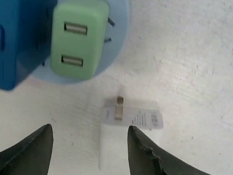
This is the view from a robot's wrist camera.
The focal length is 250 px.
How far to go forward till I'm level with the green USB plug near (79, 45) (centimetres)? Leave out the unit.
2.5
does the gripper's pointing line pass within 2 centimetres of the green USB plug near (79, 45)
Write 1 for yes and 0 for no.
0
